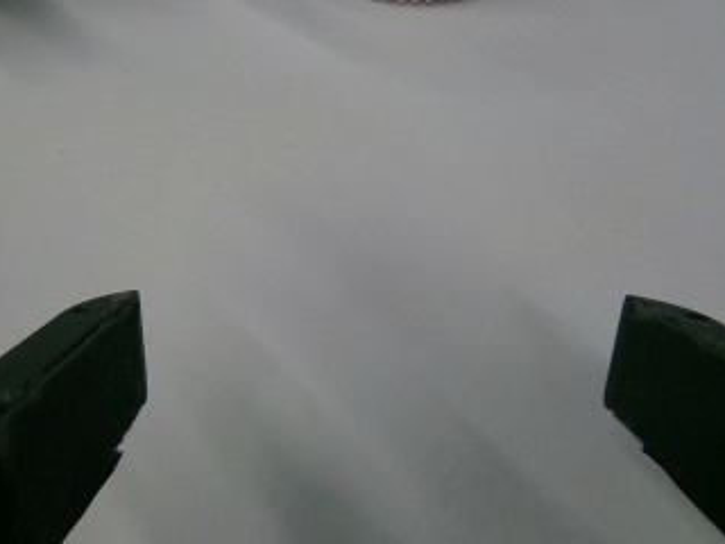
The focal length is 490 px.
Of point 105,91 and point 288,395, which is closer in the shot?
point 288,395

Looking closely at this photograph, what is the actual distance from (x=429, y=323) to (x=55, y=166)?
16.3 centimetres

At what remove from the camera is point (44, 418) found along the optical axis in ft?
0.193

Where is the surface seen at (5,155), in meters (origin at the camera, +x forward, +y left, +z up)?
(0.197, 0.152, 0.050)

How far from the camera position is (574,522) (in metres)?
0.114

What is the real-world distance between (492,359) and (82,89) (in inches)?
8.63

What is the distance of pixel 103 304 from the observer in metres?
0.081

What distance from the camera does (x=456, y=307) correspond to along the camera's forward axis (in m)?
0.149

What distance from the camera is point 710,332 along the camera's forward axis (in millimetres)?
75

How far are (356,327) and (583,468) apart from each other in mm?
67

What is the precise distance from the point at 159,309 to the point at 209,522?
66 millimetres

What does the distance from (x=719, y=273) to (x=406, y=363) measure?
0.325 feet

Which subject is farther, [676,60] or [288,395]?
[676,60]

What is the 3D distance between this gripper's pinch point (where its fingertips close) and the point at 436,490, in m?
0.049

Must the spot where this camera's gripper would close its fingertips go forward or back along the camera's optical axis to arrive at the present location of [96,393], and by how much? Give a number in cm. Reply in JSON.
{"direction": "back", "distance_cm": 4.3}

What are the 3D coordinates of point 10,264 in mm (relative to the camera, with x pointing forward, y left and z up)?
(162, 123, 3)

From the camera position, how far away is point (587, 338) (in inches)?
5.59

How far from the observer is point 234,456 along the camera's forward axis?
123 millimetres

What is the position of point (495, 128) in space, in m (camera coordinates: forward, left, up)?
(0.198, -0.052, 0.057)

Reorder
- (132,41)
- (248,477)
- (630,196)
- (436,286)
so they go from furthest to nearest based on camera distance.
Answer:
(132,41) > (630,196) > (436,286) > (248,477)

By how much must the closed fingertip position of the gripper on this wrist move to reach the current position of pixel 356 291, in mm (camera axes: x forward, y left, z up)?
(40, 2, 1)

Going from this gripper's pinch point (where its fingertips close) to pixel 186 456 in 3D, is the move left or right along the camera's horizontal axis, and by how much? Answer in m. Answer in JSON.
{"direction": "left", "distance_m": 0.045}

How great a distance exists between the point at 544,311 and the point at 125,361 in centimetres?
11.5

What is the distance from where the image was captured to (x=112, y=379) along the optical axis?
0.074 metres

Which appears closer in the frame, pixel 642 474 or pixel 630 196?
pixel 642 474

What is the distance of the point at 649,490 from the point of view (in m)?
0.118

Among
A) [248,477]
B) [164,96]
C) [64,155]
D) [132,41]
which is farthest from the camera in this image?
[132,41]
